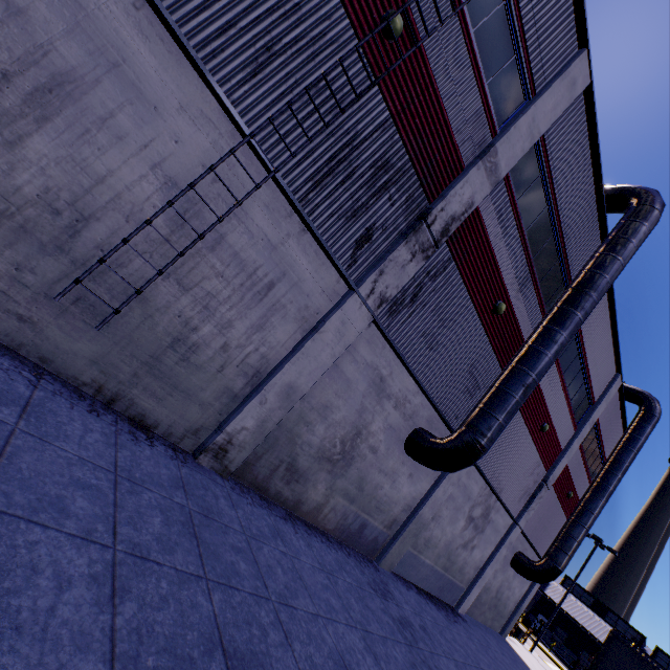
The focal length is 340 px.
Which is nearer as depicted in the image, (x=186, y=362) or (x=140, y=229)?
(x=140, y=229)

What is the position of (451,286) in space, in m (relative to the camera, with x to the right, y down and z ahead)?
(3.34, -1.39, 9.59)

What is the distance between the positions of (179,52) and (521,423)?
16.0 metres

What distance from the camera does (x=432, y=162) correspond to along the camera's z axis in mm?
8055

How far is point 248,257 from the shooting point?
6383 millimetres

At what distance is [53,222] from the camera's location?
4.81 m

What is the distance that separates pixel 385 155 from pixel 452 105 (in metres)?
2.31

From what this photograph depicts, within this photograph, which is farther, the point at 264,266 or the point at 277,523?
the point at 277,523

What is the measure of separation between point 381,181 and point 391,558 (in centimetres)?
1173

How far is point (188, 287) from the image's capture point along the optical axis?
235 inches

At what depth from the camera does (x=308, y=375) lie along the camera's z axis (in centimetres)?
758

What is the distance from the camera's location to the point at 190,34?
504cm

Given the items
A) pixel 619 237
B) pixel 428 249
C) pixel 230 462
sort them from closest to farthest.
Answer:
pixel 230 462 → pixel 428 249 → pixel 619 237

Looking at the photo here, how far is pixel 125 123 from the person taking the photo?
16.1 feet

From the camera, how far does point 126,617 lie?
9.47 feet

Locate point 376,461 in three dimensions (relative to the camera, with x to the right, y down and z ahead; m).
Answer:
(1.23, 3.75, 9.95)

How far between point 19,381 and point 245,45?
6.06 meters

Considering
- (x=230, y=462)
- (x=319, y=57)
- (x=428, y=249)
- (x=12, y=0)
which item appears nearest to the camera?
(x=12, y=0)

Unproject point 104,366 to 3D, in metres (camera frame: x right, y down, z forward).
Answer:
(-3.88, 0.54, 5.62)

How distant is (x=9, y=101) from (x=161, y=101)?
1.81 meters

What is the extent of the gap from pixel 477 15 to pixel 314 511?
12.9 metres

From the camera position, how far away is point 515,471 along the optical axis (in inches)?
599

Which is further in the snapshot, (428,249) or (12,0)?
(428,249)
